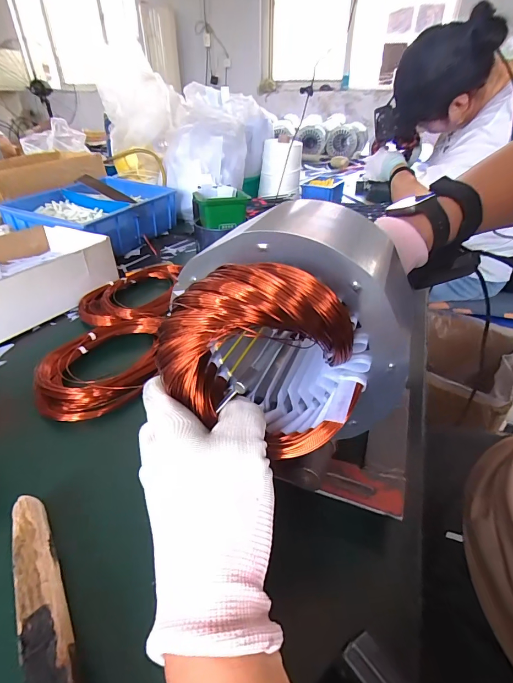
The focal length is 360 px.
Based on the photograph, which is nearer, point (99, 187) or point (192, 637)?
point (192, 637)

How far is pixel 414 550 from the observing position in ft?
0.842

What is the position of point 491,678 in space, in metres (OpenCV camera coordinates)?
(0.193, 0.278, 0.293)

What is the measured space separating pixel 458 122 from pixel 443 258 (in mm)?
787

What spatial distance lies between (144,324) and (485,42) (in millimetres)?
996

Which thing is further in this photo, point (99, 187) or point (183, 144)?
point (183, 144)

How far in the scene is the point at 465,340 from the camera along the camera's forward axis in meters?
1.080

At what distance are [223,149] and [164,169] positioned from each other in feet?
0.621

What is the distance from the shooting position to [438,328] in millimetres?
1109

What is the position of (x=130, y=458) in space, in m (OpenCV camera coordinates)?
(-0.116, 0.108, 0.327)

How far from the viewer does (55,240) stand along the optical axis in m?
0.612

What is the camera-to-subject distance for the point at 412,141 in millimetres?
1070

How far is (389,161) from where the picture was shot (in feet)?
3.427

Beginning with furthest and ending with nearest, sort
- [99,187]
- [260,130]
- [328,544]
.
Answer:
[260,130]
[99,187]
[328,544]

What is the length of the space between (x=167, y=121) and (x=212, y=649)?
3.839ft

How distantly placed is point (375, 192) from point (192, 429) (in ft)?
4.047

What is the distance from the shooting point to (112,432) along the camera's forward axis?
34.6 cm

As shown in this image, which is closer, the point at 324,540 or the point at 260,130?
the point at 324,540

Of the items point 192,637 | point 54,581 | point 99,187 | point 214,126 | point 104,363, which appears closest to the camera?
point 192,637

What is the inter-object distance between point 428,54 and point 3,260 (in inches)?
38.17

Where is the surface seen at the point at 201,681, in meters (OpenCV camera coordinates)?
(-0.020, 0.125, 0.130)

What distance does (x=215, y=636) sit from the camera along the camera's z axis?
13.4cm

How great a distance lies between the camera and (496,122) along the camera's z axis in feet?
2.674
